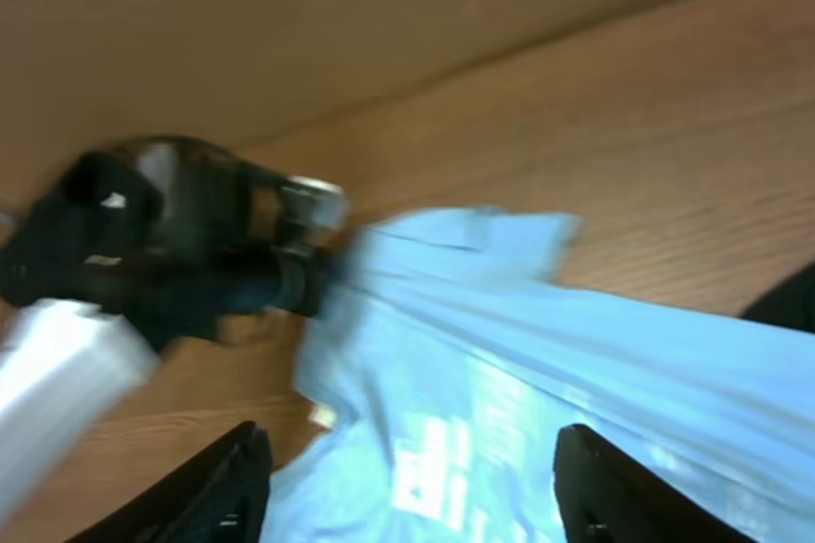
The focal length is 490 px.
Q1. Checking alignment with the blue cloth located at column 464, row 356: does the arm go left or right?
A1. right

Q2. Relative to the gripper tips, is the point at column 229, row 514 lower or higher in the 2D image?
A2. lower

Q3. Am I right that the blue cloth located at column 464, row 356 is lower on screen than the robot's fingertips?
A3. no

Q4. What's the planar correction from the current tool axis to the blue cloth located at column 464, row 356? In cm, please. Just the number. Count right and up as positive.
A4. [5.2, -21.7]

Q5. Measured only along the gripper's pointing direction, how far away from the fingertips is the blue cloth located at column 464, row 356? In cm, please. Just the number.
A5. 34.6

